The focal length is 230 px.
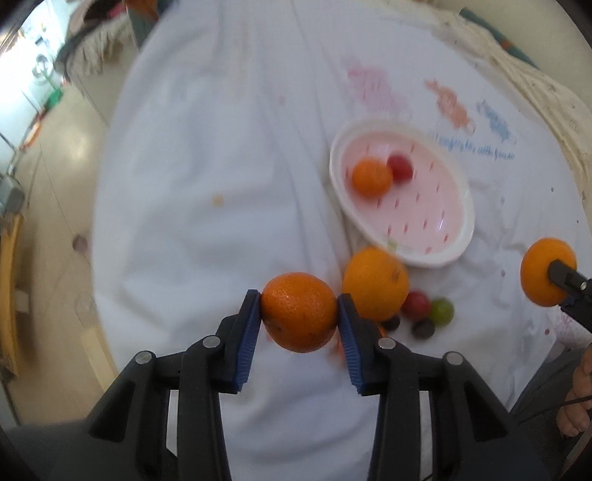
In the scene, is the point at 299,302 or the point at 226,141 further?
the point at 226,141

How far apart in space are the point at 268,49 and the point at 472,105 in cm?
43.8

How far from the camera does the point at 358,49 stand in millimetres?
336

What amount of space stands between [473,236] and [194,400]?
12.92 inches

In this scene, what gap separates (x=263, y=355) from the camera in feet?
0.56

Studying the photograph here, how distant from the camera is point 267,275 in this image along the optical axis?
0.19 metres

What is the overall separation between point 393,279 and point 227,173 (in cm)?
17.5

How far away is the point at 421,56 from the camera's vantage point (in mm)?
368

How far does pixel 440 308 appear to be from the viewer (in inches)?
7.72

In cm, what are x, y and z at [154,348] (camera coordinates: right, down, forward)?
(-11.8, 9.0, 15.4)

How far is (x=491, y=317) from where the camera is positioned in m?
0.20

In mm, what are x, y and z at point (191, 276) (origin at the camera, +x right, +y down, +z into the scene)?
(-87, 30, 180)

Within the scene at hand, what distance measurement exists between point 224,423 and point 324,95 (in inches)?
15.41

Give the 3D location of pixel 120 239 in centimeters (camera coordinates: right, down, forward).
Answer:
(-17.4, 0.0, 18.4)

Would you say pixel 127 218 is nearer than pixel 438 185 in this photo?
Yes

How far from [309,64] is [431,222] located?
29.8 centimetres

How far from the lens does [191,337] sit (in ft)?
0.53

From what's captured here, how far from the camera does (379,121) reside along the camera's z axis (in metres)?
0.26

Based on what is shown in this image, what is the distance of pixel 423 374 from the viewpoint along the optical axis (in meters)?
0.06

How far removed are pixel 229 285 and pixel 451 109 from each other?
0.47 m

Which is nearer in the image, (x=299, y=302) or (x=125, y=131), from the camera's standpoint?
(x=299, y=302)

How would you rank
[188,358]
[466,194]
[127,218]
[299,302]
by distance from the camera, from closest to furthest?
[188,358]
[299,302]
[127,218]
[466,194]

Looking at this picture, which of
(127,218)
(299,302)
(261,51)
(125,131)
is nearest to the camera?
(299,302)
